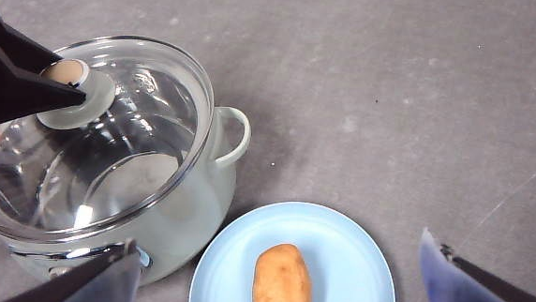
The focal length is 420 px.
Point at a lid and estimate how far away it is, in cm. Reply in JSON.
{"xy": [133, 132], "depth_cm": 51.6}
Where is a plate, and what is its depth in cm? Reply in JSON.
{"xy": [349, 293], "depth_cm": 42.5}
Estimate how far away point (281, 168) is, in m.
0.524
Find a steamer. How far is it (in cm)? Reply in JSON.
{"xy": [199, 199], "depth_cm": 40.3}
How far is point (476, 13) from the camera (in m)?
0.645
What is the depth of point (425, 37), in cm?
62.7
